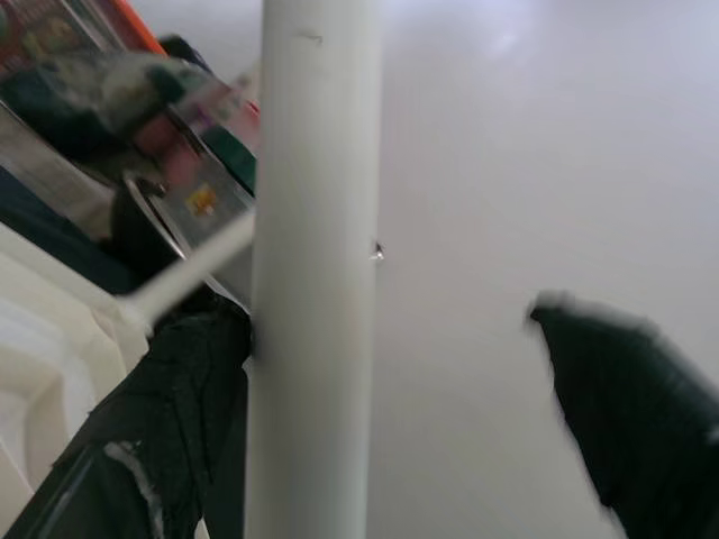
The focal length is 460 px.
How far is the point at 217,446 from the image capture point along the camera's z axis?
7.8 cm

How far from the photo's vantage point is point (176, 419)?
6.6 centimetres

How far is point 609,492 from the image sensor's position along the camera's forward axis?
0.237ft

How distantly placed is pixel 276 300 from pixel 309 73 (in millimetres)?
47

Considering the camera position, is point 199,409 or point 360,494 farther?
point 360,494

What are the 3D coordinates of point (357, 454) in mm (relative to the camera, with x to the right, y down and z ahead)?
(-2, 42, 102)

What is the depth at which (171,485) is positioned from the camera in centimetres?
6.4

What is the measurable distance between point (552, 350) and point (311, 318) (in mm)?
49

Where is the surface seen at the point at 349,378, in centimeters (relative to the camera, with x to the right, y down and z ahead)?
(-0.3, 2.4, 9.8)

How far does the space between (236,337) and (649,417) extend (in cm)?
7.1

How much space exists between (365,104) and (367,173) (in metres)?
0.014

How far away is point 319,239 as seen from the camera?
0.307 ft

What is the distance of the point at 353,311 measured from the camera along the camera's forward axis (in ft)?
0.318

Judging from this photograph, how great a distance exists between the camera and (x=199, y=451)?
0.071 meters

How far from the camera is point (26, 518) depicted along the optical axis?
53 millimetres

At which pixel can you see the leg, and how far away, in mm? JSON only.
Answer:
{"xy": [315, 271], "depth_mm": 94}

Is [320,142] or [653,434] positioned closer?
[653,434]

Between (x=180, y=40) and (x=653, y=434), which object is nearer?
(x=653, y=434)
